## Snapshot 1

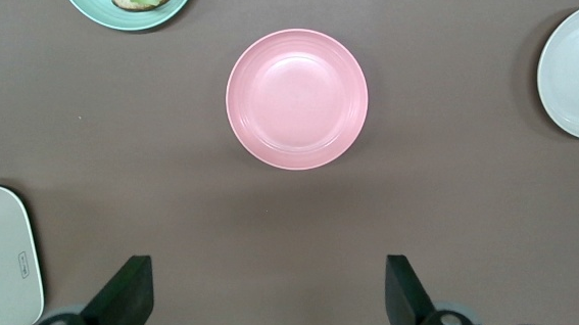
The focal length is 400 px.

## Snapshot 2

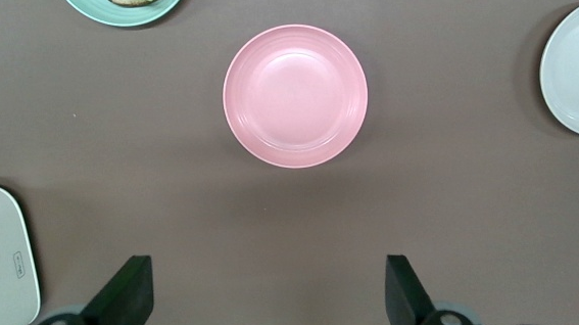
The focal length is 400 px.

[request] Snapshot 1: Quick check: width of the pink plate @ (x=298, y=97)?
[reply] 197mm
